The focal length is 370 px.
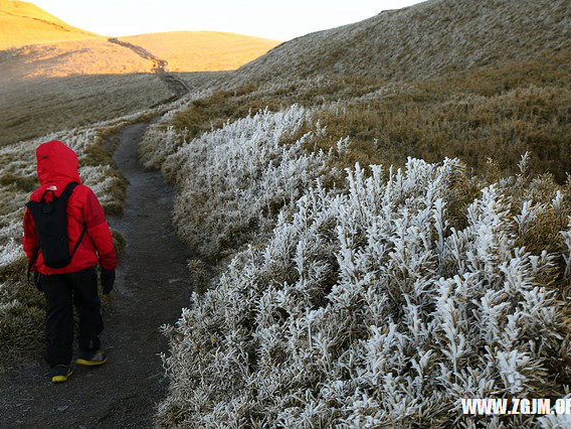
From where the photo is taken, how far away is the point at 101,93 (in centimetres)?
4802

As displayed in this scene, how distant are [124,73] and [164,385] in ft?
209

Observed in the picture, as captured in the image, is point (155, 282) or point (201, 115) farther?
point (201, 115)

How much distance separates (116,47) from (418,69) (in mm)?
71396

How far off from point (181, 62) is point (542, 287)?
7473 centimetres

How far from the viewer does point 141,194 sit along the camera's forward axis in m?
11.8

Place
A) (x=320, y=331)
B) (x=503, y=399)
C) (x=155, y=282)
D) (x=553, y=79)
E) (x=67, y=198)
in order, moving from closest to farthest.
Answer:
(x=503, y=399)
(x=320, y=331)
(x=67, y=198)
(x=155, y=282)
(x=553, y=79)

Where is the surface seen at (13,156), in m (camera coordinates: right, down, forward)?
(-15.04, -3.20, 20.32)

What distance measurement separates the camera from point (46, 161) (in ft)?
14.4

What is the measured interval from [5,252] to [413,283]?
23.6ft

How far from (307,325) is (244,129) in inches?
365

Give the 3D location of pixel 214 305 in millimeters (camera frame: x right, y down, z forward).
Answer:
(-884, 1133, 4593)

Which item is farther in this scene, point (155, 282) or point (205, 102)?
point (205, 102)

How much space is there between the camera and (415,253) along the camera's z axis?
297 centimetres

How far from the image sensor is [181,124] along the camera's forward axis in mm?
17441

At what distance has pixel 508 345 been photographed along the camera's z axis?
2.07 m

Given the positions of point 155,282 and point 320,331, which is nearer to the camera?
point 320,331

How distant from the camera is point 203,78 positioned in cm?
5365

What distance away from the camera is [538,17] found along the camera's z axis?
2732 centimetres

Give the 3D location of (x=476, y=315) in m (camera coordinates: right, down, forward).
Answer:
(1.21, 0.64, 2.35)

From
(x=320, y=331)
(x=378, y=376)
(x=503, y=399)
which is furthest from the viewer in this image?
(x=320, y=331)

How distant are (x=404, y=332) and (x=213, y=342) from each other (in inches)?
85.9

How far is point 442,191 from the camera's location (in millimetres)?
3683
